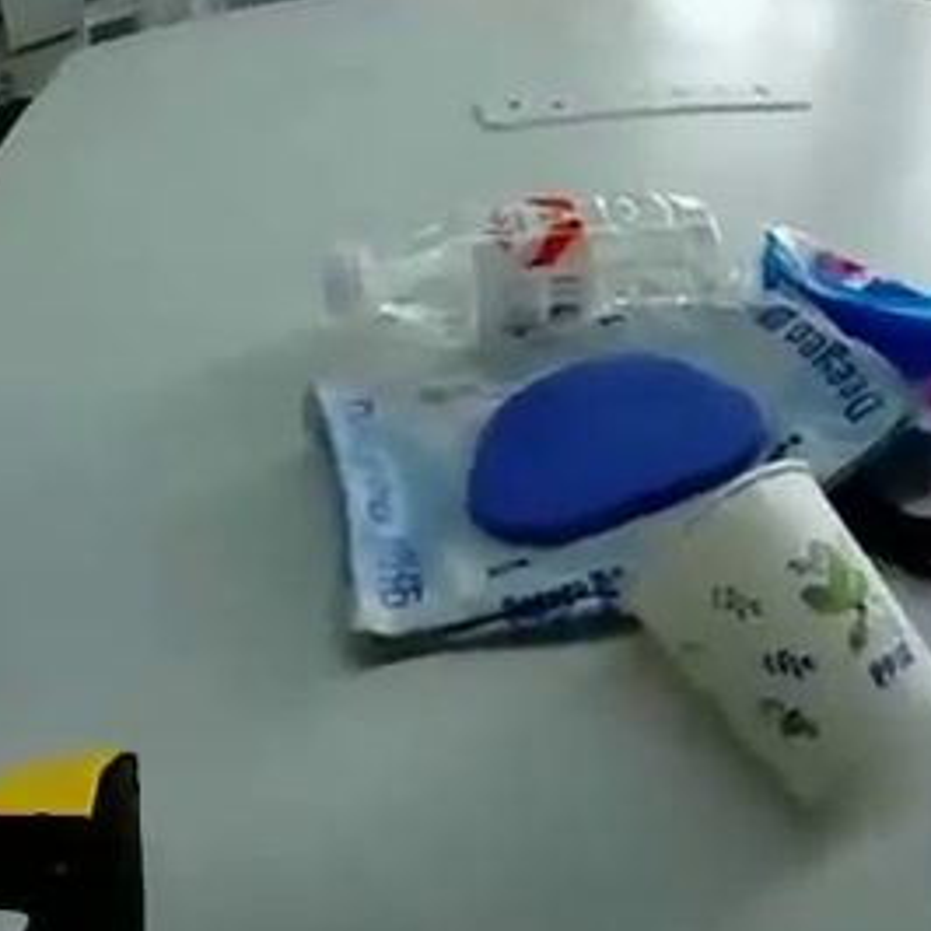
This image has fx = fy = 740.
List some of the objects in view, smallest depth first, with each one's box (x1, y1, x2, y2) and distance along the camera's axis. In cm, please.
blue oval object: [466, 354, 770, 546], 26.6 cm
blue wet wipes pack: [312, 298, 914, 644], 27.3 cm
clear plastic bottle: [326, 192, 735, 343], 29.9 cm
white power strip: [476, 84, 812, 130], 56.5 cm

